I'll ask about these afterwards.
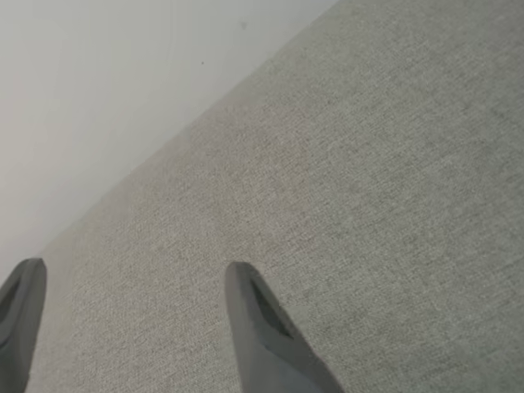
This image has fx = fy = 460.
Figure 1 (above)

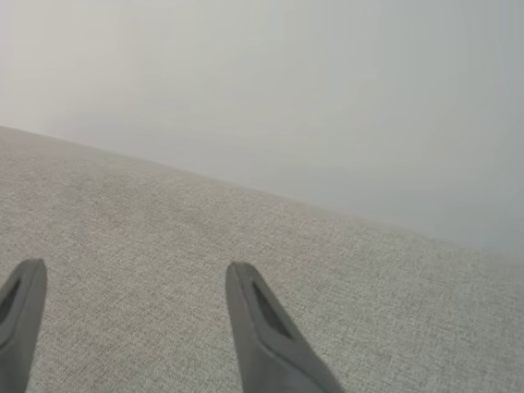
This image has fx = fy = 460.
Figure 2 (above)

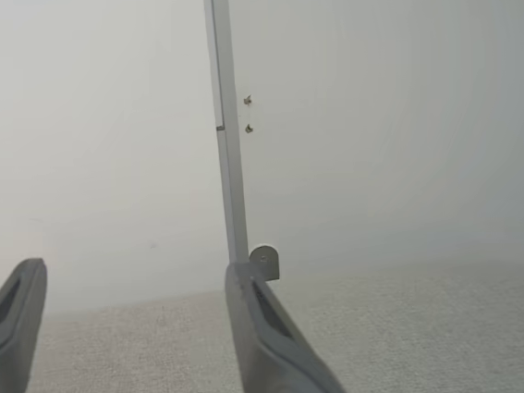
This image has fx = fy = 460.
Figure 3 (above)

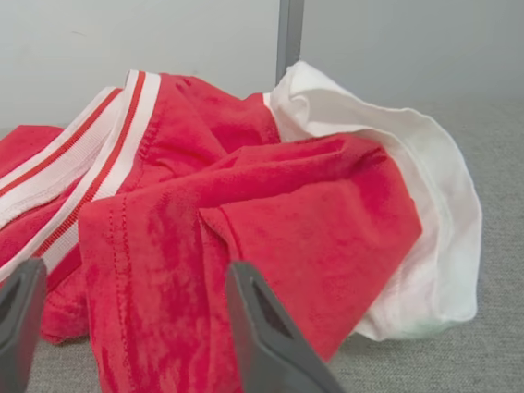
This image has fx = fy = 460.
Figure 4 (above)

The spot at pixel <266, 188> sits 0.166 meters from the camera.
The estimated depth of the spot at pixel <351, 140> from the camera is 0.177 meters.
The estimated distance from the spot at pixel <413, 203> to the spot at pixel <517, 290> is 0.091 meters.
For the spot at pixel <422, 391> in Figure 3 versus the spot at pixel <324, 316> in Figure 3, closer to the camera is the spot at pixel <422, 391> in Figure 3.
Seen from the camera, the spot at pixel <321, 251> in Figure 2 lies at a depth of 0.256 meters.
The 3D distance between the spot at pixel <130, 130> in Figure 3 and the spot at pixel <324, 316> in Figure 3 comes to 0.297 meters.
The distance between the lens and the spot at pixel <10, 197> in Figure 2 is 0.272 meters.
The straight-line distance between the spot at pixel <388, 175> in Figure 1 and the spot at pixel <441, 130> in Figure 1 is 0.027 meters.
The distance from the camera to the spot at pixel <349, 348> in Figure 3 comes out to 0.327 meters.
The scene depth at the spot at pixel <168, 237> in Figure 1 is 0.283 meters.
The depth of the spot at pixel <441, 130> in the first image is 0.214 meters.
